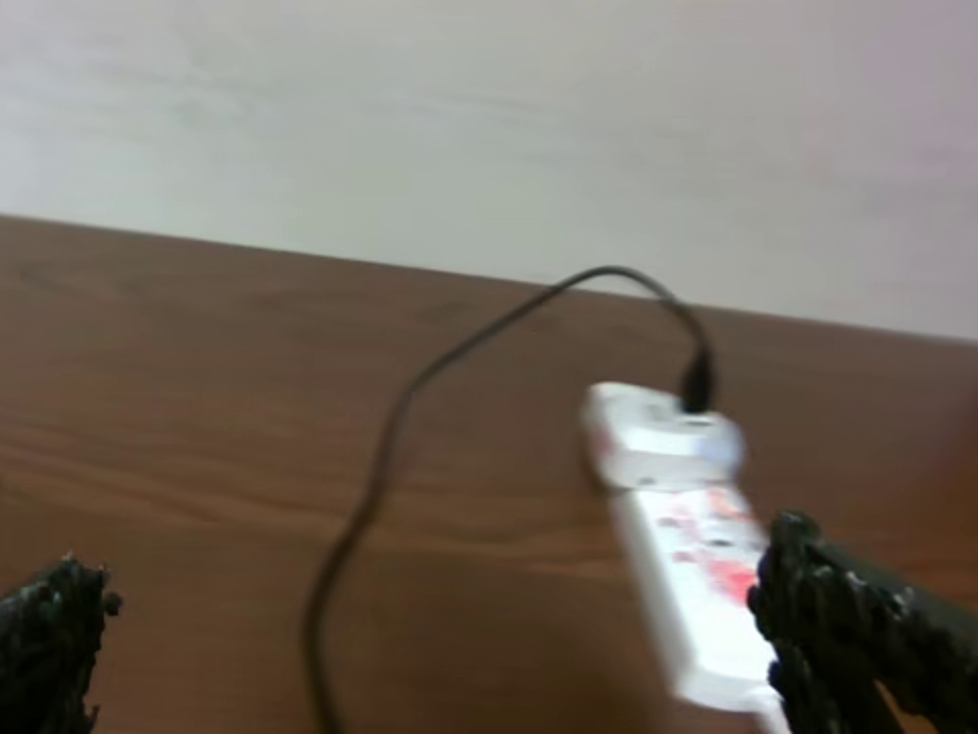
Prompt: What is the separation between the fingertips and the white adapter at pixel (667,451)?
[A] 20.4 inches
[B] 10.4 inches
[C] 5.3 inches
Response: B

